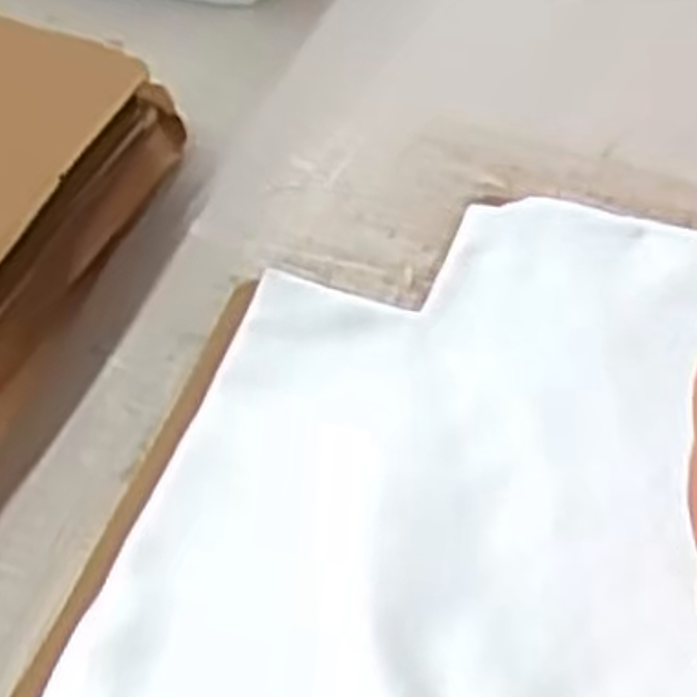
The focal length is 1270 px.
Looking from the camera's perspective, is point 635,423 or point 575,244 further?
point 575,244

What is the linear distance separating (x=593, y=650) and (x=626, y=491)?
1.63 inches

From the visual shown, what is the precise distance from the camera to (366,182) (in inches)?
15.43

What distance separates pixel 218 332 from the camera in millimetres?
360

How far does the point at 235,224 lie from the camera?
38.5 cm

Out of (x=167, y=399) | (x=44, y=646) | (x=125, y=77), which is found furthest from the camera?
(x=125, y=77)

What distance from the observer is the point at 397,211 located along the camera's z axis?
38.5 cm

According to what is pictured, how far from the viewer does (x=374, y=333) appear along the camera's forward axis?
1.146 feet

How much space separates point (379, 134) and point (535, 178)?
0.05 m

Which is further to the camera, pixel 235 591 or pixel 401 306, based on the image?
pixel 401 306

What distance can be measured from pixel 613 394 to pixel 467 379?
0.124 ft

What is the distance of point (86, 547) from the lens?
1.052 ft

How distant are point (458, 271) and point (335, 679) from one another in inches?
4.83

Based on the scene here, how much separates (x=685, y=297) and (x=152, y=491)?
152 mm

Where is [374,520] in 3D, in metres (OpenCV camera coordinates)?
(0.006, 0.041, 0.313)

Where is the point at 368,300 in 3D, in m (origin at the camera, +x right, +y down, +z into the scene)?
(0.006, -0.014, 0.360)

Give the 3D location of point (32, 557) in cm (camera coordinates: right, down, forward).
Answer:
(-7.7, 5.1, 31.9)

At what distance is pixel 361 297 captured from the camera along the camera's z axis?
14.19 inches

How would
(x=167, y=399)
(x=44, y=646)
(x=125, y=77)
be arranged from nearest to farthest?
(x=44, y=646)
(x=167, y=399)
(x=125, y=77)

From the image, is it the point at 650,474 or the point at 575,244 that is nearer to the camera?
the point at 650,474

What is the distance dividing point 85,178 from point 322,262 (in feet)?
0.24

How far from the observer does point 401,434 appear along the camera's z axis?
328mm

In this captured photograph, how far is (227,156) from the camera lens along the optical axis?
1.318ft
